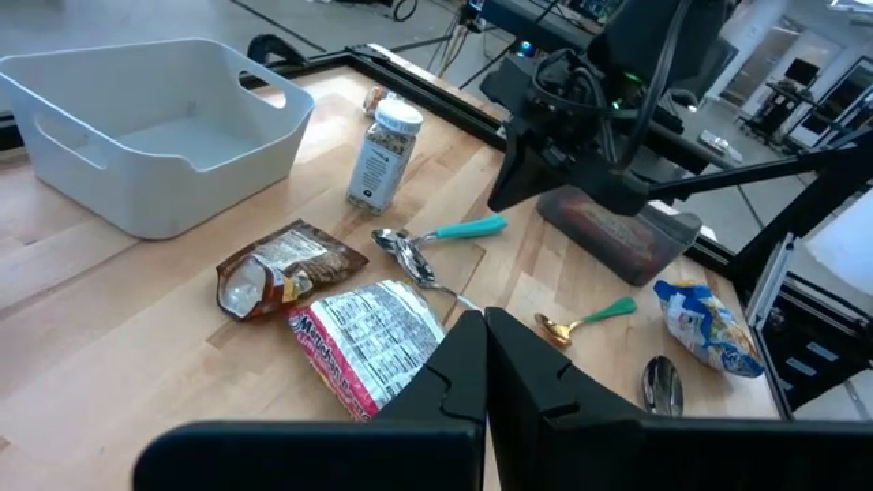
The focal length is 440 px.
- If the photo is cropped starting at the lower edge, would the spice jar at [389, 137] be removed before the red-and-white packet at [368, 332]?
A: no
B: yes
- A
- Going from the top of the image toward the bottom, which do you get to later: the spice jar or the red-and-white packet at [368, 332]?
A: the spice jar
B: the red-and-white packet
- B
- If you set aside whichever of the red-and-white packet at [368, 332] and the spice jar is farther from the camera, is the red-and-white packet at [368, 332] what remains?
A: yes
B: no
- A
